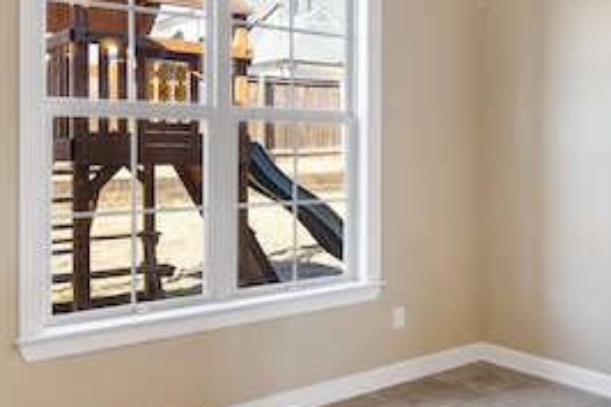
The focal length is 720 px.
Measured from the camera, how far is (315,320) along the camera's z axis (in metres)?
3.63

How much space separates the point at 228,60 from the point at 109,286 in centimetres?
110

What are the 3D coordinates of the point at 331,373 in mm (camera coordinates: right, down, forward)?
(154, 848, 3692)

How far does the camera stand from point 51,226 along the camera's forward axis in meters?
2.98

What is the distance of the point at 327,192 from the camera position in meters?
3.78

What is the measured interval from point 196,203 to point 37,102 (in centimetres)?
80

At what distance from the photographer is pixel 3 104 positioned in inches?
110

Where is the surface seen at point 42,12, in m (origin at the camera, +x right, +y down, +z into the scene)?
(-0.96, -0.72, 2.85)

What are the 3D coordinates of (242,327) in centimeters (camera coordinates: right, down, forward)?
(-26, 56, 341)

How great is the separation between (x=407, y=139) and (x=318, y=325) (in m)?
1.10

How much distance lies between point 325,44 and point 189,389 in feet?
5.82

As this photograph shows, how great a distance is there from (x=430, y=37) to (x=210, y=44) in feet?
4.21

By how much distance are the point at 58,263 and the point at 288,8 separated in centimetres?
156

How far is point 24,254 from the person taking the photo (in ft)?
9.41

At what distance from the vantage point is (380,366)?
3861 mm

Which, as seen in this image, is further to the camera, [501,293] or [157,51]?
[501,293]

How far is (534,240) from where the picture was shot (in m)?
3.91

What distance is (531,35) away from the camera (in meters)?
3.83

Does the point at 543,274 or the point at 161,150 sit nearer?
the point at 161,150

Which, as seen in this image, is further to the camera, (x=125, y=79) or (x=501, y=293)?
(x=501, y=293)

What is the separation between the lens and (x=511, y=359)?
4088 mm
